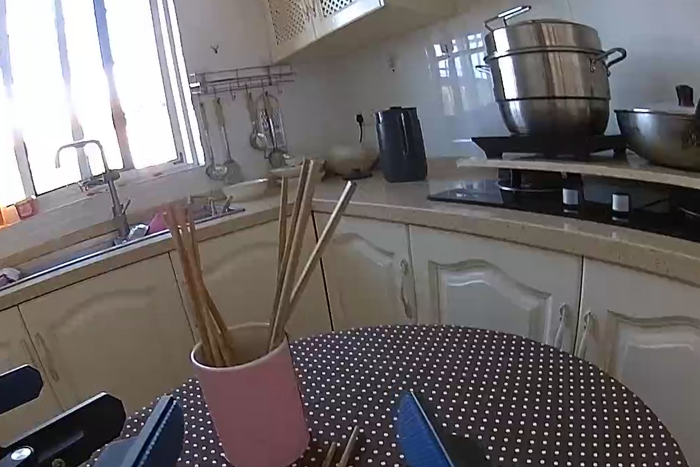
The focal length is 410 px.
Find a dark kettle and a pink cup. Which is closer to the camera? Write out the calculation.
Dark kettle: at (401, 147), depth ≈ 113.6 cm
Pink cup: at (254, 400), depth ≈ 30.8 cm
Comparison: 30.8 < 113.6
Closer to the camera: pink cup
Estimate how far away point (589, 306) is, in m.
0.509
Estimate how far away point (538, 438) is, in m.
0.290
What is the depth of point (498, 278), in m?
0.671
